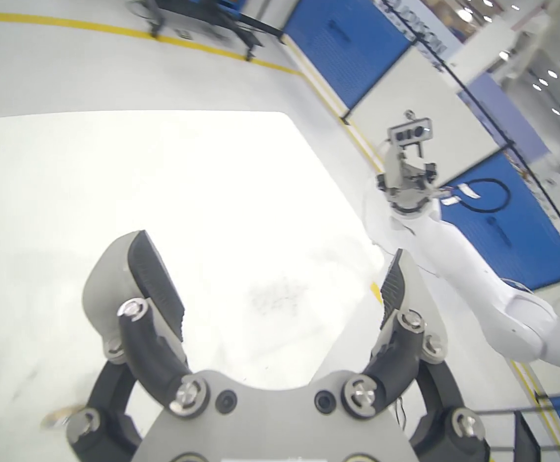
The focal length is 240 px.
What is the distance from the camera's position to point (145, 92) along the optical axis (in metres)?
1.434

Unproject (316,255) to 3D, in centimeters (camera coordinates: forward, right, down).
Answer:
(55.1, 8.6, 5.8)

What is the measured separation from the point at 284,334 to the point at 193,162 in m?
0.370

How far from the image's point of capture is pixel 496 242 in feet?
8.107

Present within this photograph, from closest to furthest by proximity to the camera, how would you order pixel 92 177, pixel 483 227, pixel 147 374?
pixel 147 374, pixel 92 177, pixel 483 227

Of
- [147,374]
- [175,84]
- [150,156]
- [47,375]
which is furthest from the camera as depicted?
[175,84]

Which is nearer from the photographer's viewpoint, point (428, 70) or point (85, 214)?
point (85, 214)

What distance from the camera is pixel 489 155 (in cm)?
228.3

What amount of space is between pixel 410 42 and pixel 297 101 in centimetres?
128.5

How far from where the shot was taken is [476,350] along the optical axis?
226.7 centimetres

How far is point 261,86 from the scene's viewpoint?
7.504 ft

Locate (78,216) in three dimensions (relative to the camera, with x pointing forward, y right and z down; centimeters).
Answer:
(30.8, -27.2, -2.0)

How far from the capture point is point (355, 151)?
2.933m

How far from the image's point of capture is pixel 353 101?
9.622 feet

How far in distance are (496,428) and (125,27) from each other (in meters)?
4.400

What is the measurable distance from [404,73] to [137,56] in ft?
8.308

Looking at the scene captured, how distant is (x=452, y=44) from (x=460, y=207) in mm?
2402

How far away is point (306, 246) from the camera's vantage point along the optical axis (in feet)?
1.793

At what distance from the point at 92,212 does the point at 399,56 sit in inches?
126.51

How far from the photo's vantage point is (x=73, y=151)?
341 mm

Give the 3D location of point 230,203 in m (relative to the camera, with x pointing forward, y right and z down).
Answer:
(0.476, -0.099, -0.056)

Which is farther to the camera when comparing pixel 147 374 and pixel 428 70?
pixel 428 70

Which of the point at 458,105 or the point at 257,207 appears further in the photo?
the point at 458,105
